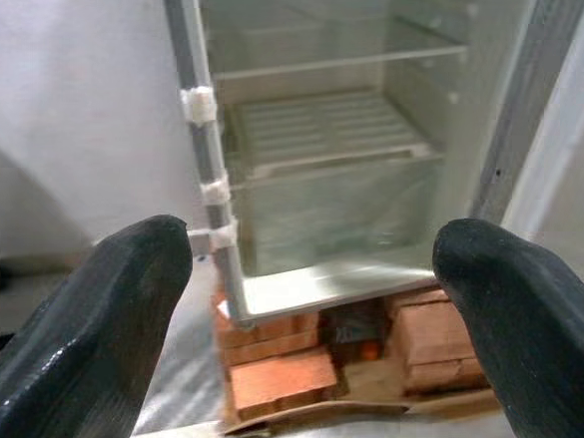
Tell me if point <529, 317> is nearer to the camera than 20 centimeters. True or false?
True
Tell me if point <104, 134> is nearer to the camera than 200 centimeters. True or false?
True
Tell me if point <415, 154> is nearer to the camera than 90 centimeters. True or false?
True
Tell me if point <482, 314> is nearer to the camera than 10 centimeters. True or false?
True
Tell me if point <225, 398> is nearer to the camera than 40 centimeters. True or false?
False
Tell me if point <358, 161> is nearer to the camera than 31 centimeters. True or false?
False
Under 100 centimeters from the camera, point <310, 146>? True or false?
True
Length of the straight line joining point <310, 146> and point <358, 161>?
8 centimeters
